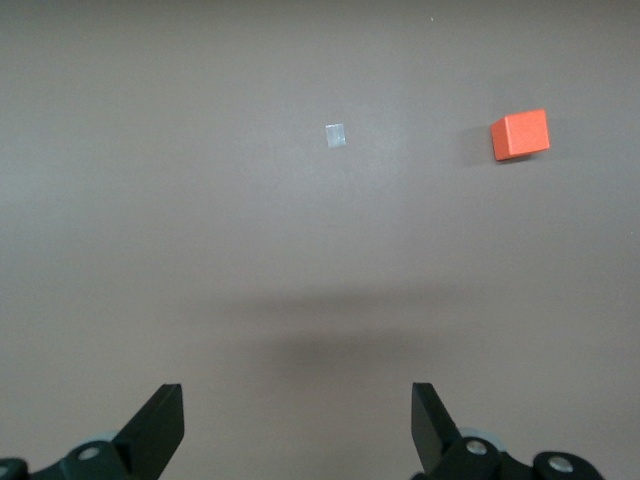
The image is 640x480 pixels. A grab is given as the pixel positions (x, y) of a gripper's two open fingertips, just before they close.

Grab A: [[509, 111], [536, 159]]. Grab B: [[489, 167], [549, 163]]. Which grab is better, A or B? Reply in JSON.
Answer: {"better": "A", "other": "slips"}

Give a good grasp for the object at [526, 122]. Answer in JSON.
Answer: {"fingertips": [[488, 121], [544, 153]]}

